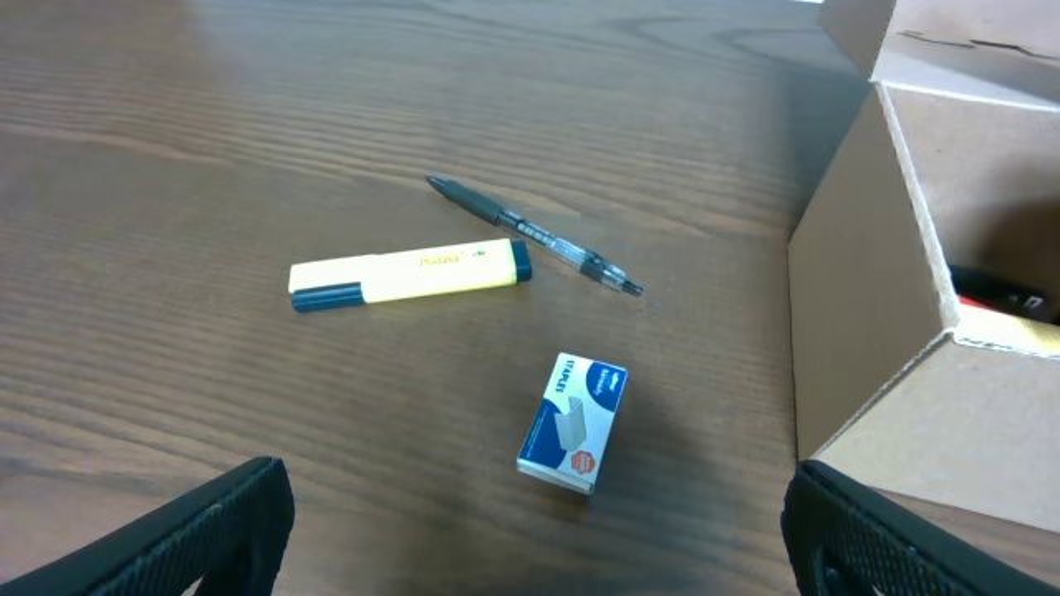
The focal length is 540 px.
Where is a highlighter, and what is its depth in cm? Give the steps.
Pixel: (461, 267)
Opposite edges: (289, 289), (529, 259)
Span in the image = √((529 - 289)² + (289 - 259)²) = 242 px
Actual span ≈ 11.6 cm
Distance = focal length · actual span / span in the image = 540 · 11.6 / 242 = 25.9 cm
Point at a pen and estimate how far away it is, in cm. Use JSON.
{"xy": [590, 264], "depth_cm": 27.9}
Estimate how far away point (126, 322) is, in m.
0.257
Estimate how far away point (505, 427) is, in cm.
22.8
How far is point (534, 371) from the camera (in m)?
0.246
